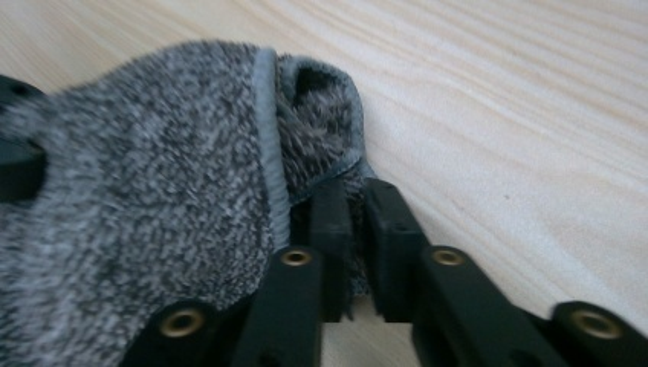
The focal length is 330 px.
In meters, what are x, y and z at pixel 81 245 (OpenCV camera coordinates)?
(-0.069, 0.018, 0.094)

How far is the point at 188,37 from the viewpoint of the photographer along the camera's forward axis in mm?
169

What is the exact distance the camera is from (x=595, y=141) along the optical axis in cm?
12.0

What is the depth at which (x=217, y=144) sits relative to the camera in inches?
3.30

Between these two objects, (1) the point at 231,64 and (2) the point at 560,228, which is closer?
(1) the point at 231,64

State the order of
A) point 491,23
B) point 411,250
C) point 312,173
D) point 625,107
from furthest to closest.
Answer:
point 491,23
point 625,107
point 312,173
point 411,250

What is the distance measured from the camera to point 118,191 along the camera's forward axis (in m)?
0.095

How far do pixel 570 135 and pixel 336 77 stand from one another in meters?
0.089

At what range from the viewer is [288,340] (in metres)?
0.049

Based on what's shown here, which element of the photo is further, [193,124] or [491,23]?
[491,23]

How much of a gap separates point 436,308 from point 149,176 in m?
0.080

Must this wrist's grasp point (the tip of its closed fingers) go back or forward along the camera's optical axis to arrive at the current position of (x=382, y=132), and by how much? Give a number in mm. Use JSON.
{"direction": "forward", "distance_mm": 21}

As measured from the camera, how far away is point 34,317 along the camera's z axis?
9.3cm

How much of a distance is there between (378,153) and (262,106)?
2.39 inches

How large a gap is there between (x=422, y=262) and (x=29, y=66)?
0.226 m

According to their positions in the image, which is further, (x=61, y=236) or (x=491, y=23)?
(x=491, y=23)

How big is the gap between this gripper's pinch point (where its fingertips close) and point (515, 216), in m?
0.058

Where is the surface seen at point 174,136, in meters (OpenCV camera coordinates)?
(-0.039, -0.012, 0.087)

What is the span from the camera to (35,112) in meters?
0.085

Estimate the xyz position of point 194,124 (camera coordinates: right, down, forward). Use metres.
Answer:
(-0.033, -0.015, 0.085)

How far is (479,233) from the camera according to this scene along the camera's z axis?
0.115 metres

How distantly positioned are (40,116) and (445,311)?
0.107 m

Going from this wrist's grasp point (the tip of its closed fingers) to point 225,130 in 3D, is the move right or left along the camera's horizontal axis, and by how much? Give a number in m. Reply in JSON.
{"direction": "left", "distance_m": 0.034}

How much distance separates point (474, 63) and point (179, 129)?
0.119 meters

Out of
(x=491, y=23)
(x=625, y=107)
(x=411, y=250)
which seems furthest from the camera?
(x=491, y=23)

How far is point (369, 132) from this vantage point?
135 mm

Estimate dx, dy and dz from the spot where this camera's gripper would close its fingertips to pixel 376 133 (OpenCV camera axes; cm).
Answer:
(1.3, -2.6, 2.2)
